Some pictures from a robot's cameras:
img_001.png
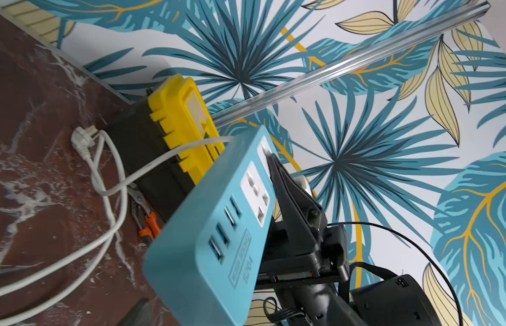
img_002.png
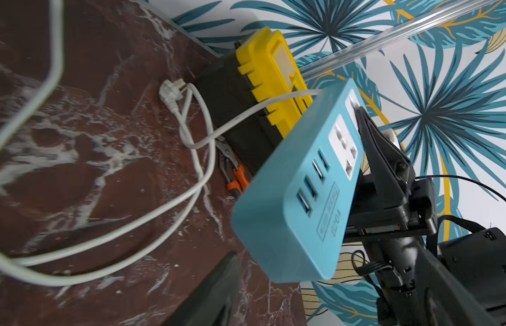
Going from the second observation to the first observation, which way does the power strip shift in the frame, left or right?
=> left
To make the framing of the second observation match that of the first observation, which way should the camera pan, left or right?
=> right
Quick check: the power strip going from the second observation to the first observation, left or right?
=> left
